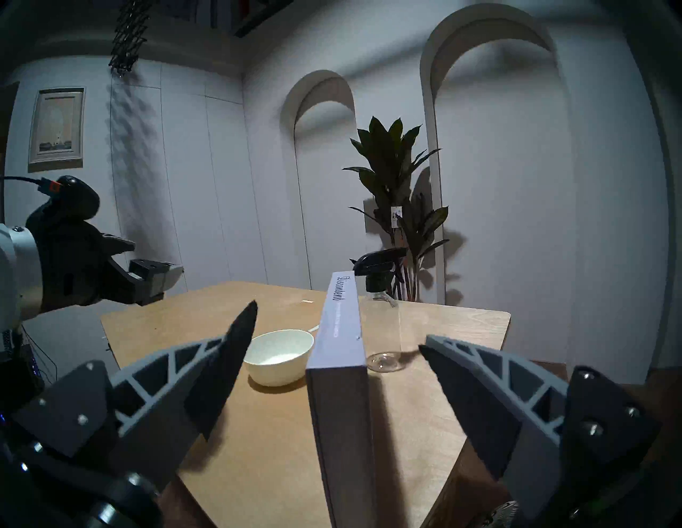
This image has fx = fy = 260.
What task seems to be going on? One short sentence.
A robot gripper seems to be about to grasp an upright, box-like object.
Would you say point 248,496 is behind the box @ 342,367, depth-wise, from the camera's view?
Yep.
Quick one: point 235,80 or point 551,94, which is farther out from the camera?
point 235,80
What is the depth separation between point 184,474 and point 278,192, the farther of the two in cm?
Approximately 215.1 cm.
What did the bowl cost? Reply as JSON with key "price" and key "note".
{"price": null, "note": "The photo can't show what the bowl cost."}
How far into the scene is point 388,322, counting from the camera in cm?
38.0 cm.
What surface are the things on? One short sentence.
They are on a light wooden table.
